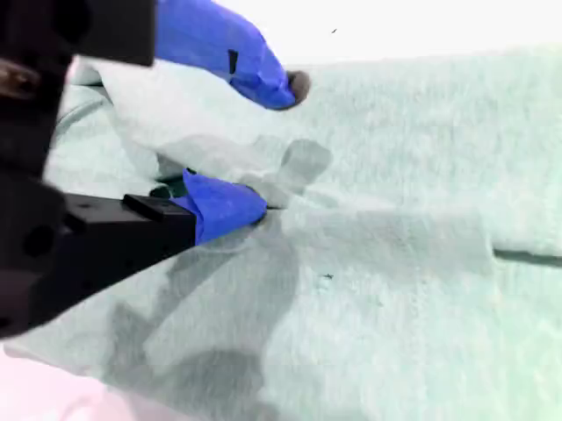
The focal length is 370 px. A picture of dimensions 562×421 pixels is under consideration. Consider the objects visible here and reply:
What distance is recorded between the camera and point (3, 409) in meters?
0.186
